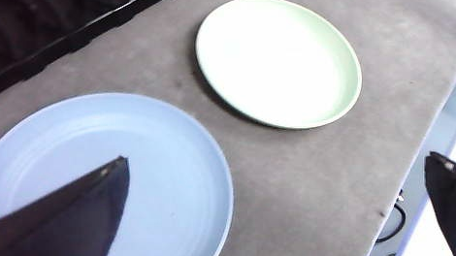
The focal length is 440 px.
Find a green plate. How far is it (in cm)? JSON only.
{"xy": [278, 62], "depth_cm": 53.9}
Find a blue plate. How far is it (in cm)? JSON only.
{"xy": [169, 196], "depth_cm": 39.4}
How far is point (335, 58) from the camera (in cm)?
57.2
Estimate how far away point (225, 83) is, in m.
0.49
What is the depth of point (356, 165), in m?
0.48
